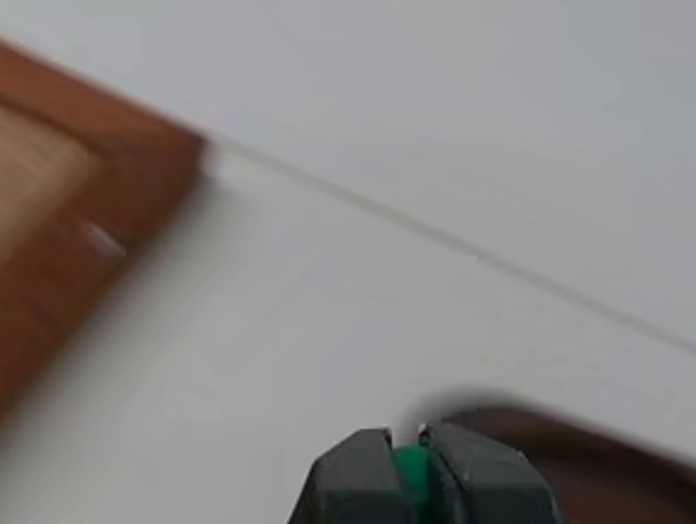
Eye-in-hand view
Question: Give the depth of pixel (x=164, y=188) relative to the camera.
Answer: 22.0 centimeters

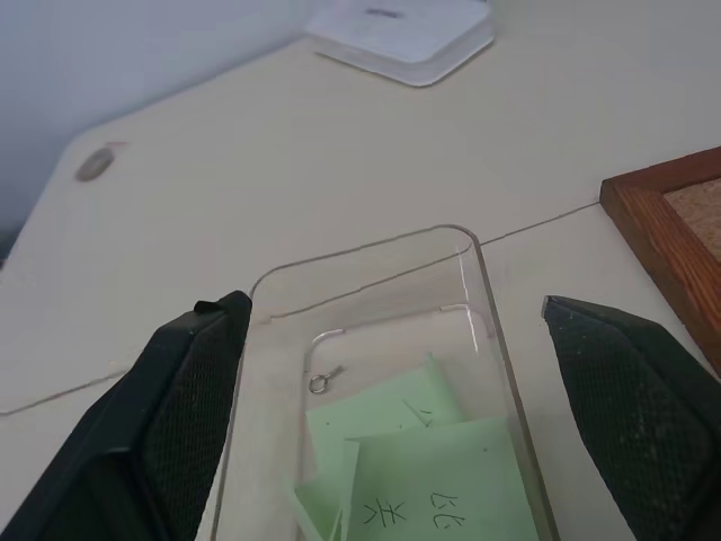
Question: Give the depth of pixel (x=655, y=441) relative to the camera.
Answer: 6.5 centimeters

